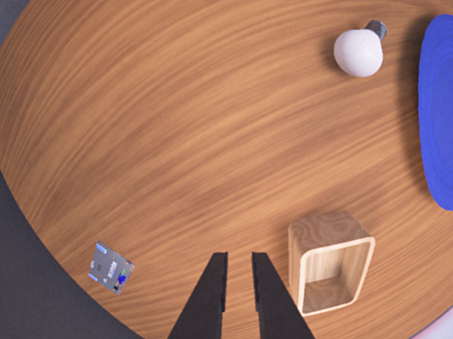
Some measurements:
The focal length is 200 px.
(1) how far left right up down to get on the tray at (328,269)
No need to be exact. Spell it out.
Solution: Four inches right, three inches down.
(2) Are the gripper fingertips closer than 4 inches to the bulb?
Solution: No.
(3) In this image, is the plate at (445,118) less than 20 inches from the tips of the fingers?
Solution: Yes.
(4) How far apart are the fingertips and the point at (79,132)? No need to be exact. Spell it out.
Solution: Seven inches.
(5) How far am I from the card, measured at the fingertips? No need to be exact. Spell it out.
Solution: Eight inches.
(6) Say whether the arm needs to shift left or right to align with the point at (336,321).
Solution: Right.
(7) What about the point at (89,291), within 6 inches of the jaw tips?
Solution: No.
